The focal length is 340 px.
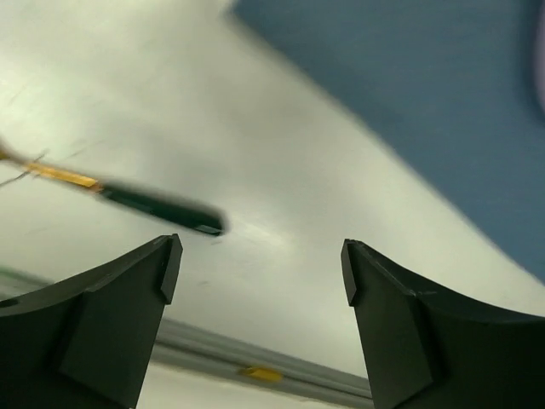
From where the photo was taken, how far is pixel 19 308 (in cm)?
7.0

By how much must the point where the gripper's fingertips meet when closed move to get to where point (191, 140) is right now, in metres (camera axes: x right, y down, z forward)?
(-0.044, -0.058, 0.054)

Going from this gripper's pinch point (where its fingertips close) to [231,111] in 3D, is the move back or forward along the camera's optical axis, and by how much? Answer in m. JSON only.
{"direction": "forward", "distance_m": 0.051}

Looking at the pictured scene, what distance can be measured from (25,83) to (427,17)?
0.733 feet

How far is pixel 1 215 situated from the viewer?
20.0cm

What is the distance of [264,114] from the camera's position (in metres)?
0.206

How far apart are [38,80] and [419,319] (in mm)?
202

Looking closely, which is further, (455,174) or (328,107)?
(455,174)

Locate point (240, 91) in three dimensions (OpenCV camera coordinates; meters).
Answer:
(-0.019, -0.068, 0.196)

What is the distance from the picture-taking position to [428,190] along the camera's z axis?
0.266 metres

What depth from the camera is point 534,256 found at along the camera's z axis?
337 mm

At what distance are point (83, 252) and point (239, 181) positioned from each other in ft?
0.380

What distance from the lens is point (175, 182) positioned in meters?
0.215

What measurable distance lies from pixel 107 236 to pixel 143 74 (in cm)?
10.9

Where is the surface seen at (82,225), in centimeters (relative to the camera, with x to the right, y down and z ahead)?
(-12.3, 1.1, 21.5)

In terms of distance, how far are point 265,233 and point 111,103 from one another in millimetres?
131

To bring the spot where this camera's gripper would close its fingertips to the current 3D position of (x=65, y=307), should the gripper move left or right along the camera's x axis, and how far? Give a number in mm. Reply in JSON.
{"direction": "left", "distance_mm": 40}

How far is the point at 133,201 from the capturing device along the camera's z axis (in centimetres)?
21.4

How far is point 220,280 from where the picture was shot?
0.264m

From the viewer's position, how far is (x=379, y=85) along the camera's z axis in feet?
0.684

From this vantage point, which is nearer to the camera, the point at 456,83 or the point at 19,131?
the point at 19,131

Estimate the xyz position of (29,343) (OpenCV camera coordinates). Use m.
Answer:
(-0.046, 0.026, 0.063)

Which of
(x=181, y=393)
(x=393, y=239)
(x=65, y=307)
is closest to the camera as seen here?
(x=65, y=307)

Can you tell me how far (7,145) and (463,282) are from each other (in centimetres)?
39.0

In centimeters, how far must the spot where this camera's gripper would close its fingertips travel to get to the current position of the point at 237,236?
9.9

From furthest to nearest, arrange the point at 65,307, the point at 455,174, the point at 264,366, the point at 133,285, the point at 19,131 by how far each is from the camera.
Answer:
the point at 264,366, the point at 455,174, the point at 19,131, the point at 133,285, the point at 65,307

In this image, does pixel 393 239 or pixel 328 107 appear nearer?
pixel 328 107
